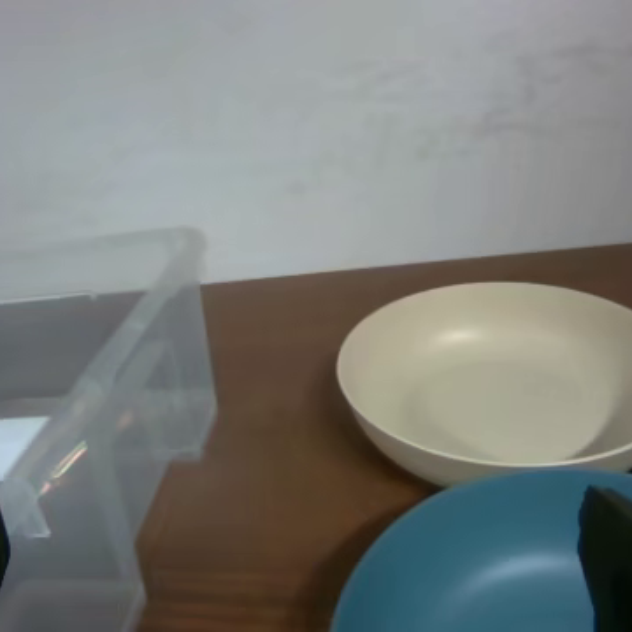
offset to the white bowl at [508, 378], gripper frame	right: 0.160 m / down: 0.138 m / forward: 0.277 m
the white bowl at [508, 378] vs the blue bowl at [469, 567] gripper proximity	the blue bowl
